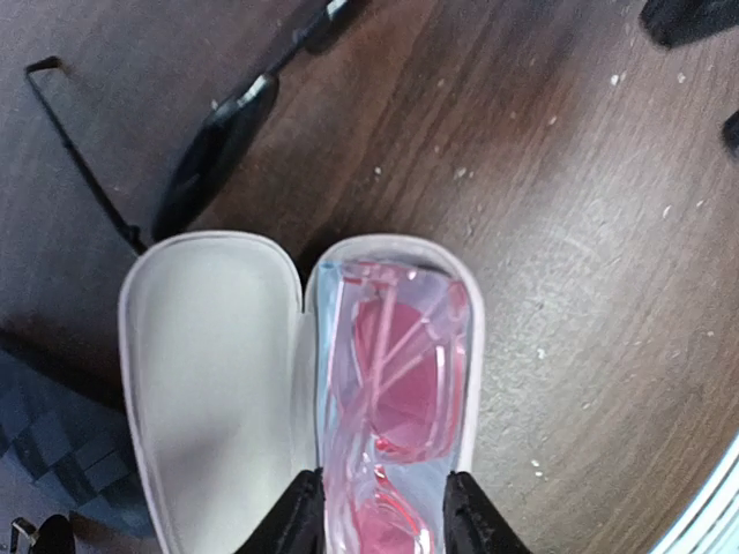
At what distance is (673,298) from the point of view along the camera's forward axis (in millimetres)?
141

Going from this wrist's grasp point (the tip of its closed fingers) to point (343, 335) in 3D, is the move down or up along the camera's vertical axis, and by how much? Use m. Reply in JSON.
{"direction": "up", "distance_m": 0.039}

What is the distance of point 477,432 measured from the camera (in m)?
0.147

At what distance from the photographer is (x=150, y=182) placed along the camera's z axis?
136mm

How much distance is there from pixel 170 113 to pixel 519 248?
0.149m

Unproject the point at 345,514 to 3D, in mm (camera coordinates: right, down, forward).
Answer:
(-11, 76, 116)

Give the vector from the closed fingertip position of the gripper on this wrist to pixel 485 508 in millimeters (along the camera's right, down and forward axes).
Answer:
(21, -7, -23)

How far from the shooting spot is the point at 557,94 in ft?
0.430

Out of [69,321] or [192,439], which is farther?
[69,321]

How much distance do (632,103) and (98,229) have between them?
0.780 feet

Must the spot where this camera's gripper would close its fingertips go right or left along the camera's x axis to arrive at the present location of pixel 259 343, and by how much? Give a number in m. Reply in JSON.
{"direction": "left", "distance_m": 0.041}

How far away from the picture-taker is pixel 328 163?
13.5cm

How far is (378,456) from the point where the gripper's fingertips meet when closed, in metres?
0.022

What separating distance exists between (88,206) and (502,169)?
175mm

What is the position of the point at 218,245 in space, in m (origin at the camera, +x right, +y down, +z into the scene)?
(-0.049, -0.013, 0.111)

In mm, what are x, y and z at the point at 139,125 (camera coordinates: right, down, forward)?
(-101, -69, 133)

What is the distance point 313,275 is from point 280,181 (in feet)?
0.127

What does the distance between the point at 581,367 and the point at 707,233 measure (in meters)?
0.092

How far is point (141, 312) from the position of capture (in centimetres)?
9.7

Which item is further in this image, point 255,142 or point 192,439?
point 255,142

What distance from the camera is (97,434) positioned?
11.6cm

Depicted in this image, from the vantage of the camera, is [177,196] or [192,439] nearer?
[192,439]

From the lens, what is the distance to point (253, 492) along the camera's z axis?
12.8 centimetres

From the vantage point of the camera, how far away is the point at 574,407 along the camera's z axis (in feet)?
0.480

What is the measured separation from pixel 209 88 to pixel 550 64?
0.138 m
